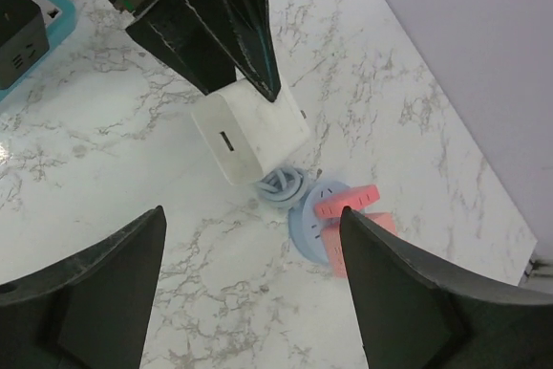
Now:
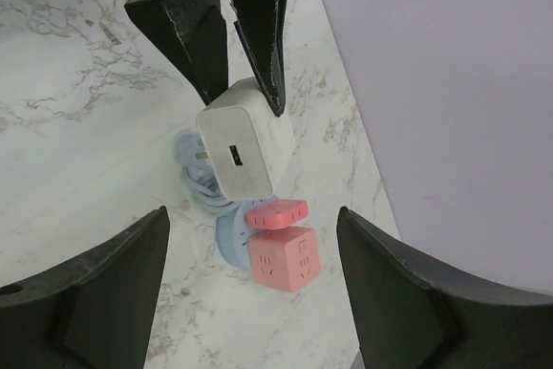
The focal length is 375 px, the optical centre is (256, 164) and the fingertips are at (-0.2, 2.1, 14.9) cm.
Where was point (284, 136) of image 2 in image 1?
[283, 119]
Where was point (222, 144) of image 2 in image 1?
[213, 132]
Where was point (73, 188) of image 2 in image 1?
[145, 198]
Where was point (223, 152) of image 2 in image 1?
[217, 140]
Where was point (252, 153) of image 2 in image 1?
[237, 137]
